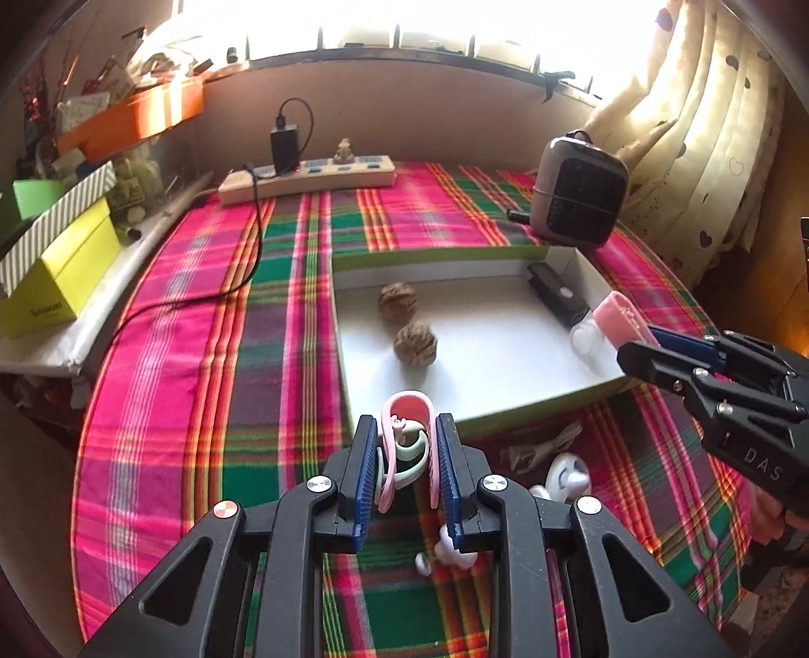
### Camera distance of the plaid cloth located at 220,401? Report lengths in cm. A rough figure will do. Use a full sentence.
In this image, the depth of the plaid cloth located at 220,401 is roughly 18 cm.

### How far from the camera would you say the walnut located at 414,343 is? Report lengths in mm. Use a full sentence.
The estimated depth of the walnut located at 414,343 from the camera is 190 mm.

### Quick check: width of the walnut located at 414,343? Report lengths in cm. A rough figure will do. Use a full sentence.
To grasp the walnut located at 414,343, the gripper must open about 3 cm.

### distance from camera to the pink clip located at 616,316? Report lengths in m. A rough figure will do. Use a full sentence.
The camera is separated from the pink clip located at 616,316 by 0.13 m.

